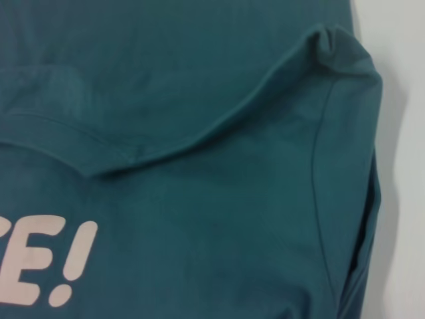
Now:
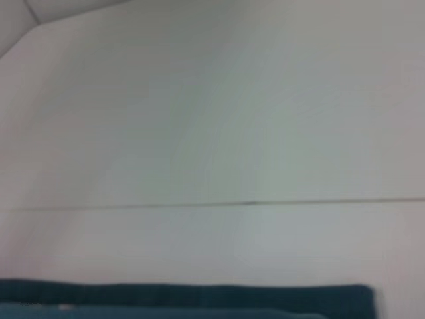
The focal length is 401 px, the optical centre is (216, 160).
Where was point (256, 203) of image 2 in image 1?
out of view
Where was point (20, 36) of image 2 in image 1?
out of view
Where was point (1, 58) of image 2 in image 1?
out of view
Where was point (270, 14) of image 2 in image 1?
out of view
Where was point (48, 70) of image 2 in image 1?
out of view
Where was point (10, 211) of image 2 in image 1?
out of view
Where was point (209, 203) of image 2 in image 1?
out of view
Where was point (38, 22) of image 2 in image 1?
out of view
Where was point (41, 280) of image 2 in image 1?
out of view
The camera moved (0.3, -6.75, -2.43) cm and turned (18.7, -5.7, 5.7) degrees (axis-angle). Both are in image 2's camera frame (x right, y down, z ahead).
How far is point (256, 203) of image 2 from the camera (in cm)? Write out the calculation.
Same point in image 1: out of view, so can't triangulate
Estimated depth ≈ 37.3 cm
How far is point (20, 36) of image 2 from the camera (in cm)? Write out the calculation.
Same point in image 1: out of view, so can't triangulate
Estimated depth ≈ 97.4 cm
